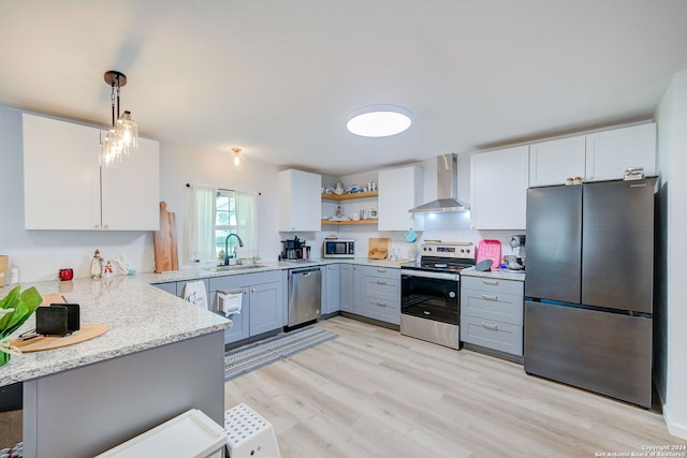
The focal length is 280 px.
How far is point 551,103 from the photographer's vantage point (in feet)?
7.45

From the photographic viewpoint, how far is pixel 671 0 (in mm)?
1280

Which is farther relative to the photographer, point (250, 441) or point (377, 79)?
point (377, 79)

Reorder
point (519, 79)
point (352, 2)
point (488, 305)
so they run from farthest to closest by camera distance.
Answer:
1. point (488, 305)
2. point (519, 79)
3. point (352, 2)

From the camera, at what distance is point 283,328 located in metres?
3.72

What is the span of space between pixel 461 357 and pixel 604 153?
239 cm

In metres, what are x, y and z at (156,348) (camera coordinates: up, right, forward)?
(-0.48, -0.76, 1.15)

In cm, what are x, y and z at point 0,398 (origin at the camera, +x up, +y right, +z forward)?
(-77, -155, 128)

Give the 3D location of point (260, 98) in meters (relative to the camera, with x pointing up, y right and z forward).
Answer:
(1.02, -0.65, 2.20)

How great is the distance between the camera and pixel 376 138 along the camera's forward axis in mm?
3170

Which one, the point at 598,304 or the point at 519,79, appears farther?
the point at 598,304

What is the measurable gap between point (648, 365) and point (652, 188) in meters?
1.33

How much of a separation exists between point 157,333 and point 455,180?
3649 millimetres

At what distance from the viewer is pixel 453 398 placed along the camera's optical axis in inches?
89.5

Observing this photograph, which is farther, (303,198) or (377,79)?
(303,198)

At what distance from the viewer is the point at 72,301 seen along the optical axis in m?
1.75

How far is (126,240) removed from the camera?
2967 mm

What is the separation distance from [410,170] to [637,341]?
9.26 feet

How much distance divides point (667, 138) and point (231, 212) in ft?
14.1

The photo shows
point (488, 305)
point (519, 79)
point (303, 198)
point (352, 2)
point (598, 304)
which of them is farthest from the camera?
point (303, 198)

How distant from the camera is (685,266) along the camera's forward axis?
6.10ft

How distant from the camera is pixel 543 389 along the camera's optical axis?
2402 mm

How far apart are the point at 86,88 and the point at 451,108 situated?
2792 mm
